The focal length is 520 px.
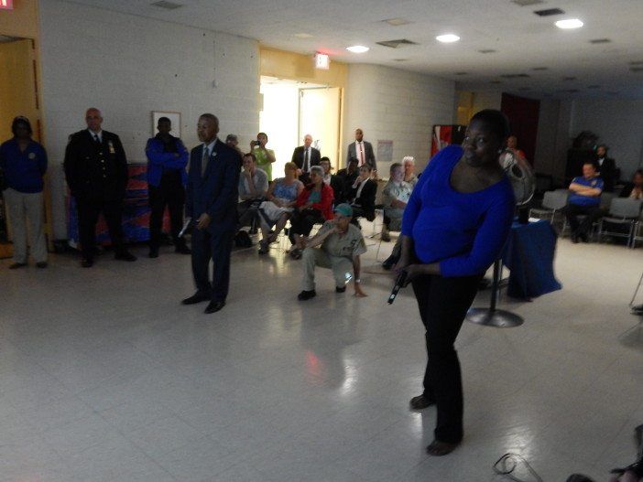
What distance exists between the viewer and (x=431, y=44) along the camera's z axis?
26.4 ft

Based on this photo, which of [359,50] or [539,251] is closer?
[539,251]

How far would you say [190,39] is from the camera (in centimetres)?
708

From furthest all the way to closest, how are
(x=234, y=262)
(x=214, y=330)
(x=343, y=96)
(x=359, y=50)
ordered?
(x=343, y=96)
(x=359, y=50)
(x=234, y=262)
(x=214, y=330)

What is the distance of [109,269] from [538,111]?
14350 mm

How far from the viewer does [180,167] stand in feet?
20.2

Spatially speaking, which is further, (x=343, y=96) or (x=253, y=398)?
(x=343, y=96)

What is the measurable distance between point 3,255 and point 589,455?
5863mm

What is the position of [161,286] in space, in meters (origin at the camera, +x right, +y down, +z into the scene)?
(-1.49, 0.43, 4.89)

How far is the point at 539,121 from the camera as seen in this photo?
53.4 feet

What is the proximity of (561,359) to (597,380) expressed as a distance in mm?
325

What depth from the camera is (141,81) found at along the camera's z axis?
665 cm

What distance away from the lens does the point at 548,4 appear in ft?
18.4

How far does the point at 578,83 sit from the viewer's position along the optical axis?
1232 cm

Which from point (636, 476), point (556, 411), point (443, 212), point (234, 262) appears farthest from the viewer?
point (234, 262)

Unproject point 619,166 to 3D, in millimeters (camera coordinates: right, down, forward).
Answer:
(8955, -2256, 15750)

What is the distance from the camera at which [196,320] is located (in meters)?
4.02

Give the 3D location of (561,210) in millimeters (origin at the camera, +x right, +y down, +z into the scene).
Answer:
(3865, -486, 8430)

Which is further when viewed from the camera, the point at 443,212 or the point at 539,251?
the point at 539,251

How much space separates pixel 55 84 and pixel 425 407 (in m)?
5.40

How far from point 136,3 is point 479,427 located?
18.6ft

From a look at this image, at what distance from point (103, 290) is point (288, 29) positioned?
4433mm

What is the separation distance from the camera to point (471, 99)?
1404cm
